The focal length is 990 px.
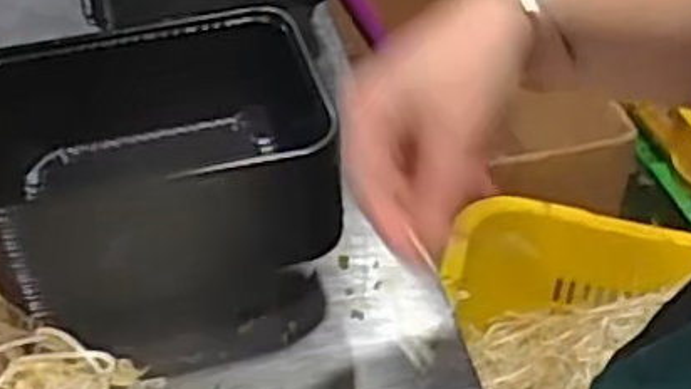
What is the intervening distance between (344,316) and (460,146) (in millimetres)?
215

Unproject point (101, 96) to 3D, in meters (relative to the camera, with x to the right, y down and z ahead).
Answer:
(-0.136, -0.055, 0.553)

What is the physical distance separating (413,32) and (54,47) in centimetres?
22.2

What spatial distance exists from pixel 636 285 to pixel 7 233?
2.291 ft

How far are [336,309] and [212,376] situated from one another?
8.2 cm

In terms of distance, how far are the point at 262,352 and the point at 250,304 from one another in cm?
2.8

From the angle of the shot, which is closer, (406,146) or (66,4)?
(406,146)

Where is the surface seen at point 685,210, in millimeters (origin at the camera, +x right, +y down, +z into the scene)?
(482, 22, 1417)

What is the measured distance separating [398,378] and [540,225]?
46.7 centimetres

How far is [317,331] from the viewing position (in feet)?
1.889

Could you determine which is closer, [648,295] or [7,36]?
[7,36]

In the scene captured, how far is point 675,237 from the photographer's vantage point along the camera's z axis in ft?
3.135

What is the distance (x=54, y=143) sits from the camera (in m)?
0.558

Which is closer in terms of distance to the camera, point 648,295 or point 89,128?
point 89,128

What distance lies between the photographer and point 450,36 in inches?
15.86

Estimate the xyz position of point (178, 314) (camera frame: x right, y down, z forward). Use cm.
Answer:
(-9.2, 6.6, 55.3)

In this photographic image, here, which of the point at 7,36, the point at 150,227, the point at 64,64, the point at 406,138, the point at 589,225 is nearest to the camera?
the point at 406,138

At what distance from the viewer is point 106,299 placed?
1.705ft

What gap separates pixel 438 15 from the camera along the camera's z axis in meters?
0.407

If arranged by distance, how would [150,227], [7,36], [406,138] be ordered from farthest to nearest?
[7,36]
[150,227]
[406,138]

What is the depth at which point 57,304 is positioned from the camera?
1.663 feet

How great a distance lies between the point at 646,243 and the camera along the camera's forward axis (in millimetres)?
966

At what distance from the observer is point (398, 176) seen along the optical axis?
15.64 inches
